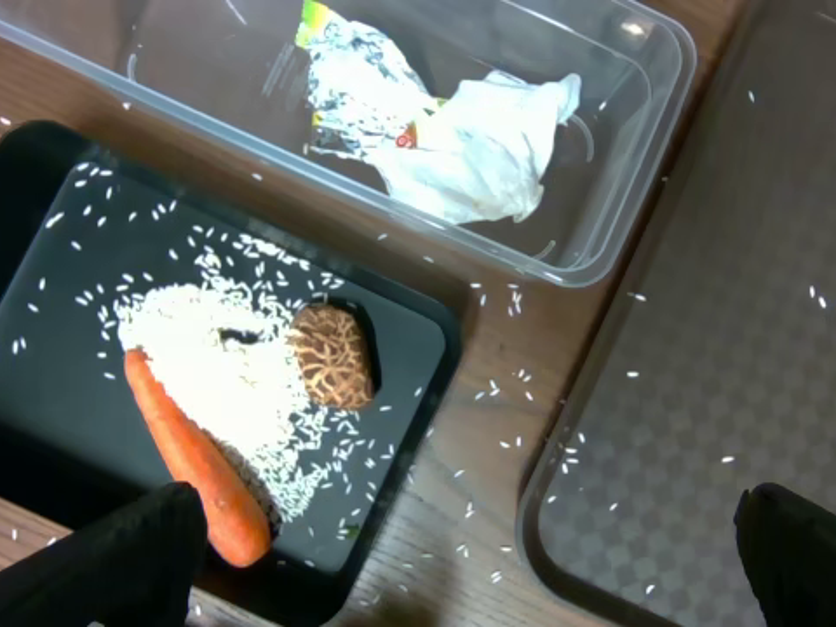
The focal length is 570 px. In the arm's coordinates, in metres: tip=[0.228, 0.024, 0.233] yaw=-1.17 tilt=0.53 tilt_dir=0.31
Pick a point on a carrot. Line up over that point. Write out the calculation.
Carrot: at (195, 460)
Where the gripper would land: (452, 399)
Error right in the image ≈ -0.141 m
Error up in the image ≈ -0.034 m
Image right, in the arm's axes = (cos(yaw), sin(yaw)) = (cos(-1.17), sin(-1.17)) = (0.390, -0.921)
Image up, in the arm's axes = (-sin(yaw), cos(yaw)) = (0.921, 0.390)
Move = error right · image right + error up · image up = -0.141 · (0.390, -0.921) + (-0.034) · (0.921, 0.390) = (-0.086, 0.117) m
Goal = tip + move = (0.228, 0.024) + (-0.086, 0.117) = (0.142, 0.141) m
Distance to move = √((-0.086)² + 0.117²) = 0.145 m
Already lined up (within 0.02 m)? 0.145 ≥ 0.02, so no
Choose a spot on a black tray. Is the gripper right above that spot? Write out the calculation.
Black tray: at (32, 429)
Where the gripper would land: (452, 399)
Error right in the image ≈ -0.247 m
Error up in the image ≈ -0.020 m
Image right, in the arm's axes = (cos(yaw), sin(yaw)) = (cos(-1.17), sin(-1.17)) = (0.390, -0.921)
Image up, in the arm's axes = (-sin(yaw), cos(yaw)) = (0.921, 0.390)
Move = error right · image right + error up · image up = -0.247 · (0.390, -0.921) + (-0.020) · (0.921, 0.390) = (-0.115, 0.220) m
Goal = tip + move = (0.228, 0.024) + (-0.115, 0.220) = (0.113, 0.244) m
Distance to move = √((-0.115)² + 0.220²) = 0.248 m
Lined up (within 0.02 m)? 0.248 ≥ 0.02, so no
